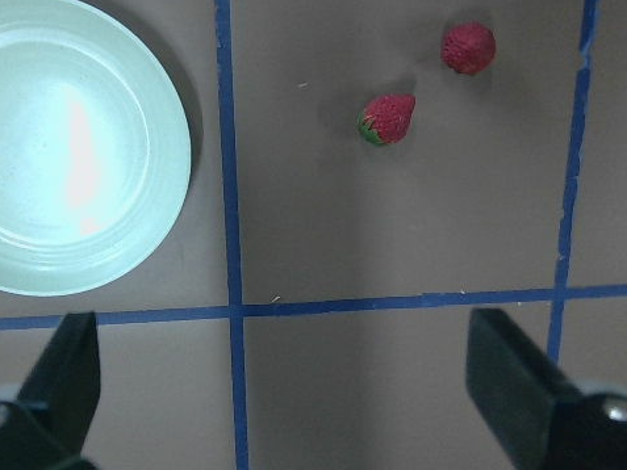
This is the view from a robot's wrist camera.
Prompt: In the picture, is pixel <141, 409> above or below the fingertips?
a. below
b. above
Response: a

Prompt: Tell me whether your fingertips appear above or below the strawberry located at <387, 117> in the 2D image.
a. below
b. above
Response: a

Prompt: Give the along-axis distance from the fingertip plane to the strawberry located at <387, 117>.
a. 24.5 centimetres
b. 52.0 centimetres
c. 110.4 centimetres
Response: a

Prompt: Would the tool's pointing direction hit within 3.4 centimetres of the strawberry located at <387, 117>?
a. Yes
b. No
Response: b

